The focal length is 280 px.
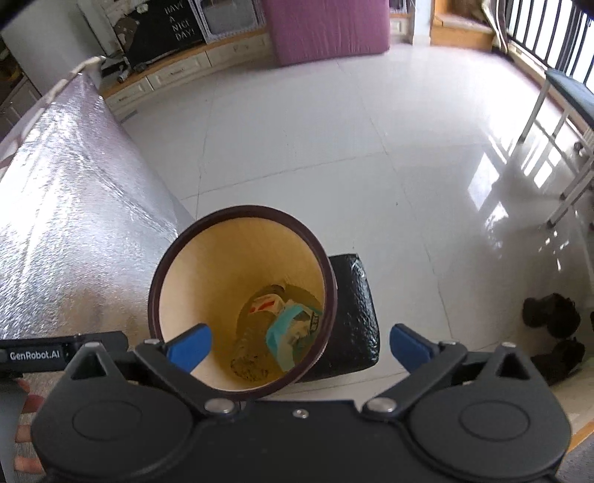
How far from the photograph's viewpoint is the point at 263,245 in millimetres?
428

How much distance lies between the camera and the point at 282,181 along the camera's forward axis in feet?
3.409

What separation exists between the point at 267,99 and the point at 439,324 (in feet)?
4.366

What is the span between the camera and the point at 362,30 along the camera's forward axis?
121.6cm

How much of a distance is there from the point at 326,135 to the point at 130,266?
3.215ft

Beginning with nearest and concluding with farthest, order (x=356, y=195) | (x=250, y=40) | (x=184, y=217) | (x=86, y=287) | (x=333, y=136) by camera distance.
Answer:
1. (x=86, y=287)
2. (x=184, y=217)
3. (x=356, y=195)
4. (x=333, y=136)
5. (x=250, y=40)

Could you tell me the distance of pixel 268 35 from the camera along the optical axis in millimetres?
1368

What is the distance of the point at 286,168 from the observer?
3.492ft

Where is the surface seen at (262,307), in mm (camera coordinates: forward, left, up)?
(472, 72, -85)

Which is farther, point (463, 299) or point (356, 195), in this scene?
point (356, 195)

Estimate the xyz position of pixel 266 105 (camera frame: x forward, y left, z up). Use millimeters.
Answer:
(1277, 196, 794)

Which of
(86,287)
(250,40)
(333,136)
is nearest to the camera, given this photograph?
(86,287)

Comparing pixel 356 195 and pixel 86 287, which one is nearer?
pixel 86 287

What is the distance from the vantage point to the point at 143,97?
157.9 cm

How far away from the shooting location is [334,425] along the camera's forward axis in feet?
0.173

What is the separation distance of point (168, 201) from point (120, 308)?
0.292m

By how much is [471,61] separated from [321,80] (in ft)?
3.842

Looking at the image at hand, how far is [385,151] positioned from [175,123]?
3.912ft

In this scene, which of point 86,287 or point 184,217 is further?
point 184,217

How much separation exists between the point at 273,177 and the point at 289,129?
29.5 centimetres

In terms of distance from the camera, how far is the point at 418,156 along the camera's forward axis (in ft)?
3.291

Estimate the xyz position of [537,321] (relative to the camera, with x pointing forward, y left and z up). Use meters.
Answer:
(0.644, -0.765, -0.208)

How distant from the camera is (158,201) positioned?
0.520 meters
